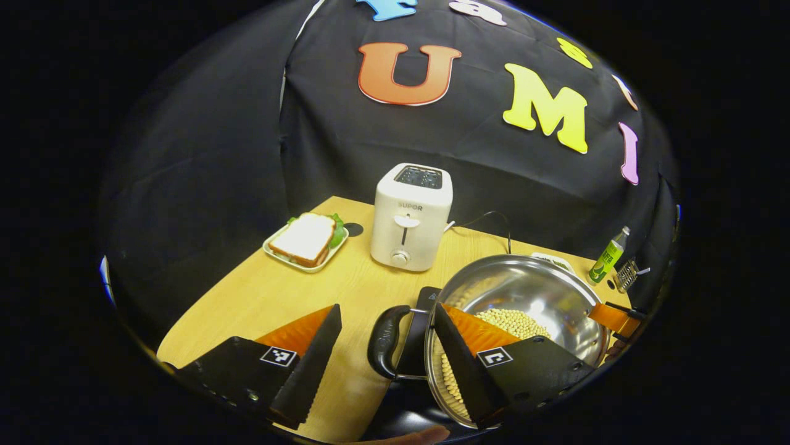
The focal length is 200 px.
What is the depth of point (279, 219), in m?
0.598
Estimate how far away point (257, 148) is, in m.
0.446
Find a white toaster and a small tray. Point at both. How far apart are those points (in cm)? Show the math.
White toaster: pixel (415, 187), depth ~ 28.5 cm
Small tray: pixel (308, 269), depth ~ 27.1 cm
Gap in the image plane ~ 21.2 cm
Depth gap = 28.5 - 27.1 = 1.4 cm
Distance = sqrt(gap in the image plane**2 + depth gap**2) = sqrt(21.2**2 + 1.4**2) = 21.2 cm
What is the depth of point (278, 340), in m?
0.080
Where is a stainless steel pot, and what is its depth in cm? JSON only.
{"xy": [506, 282], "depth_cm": 22.2}
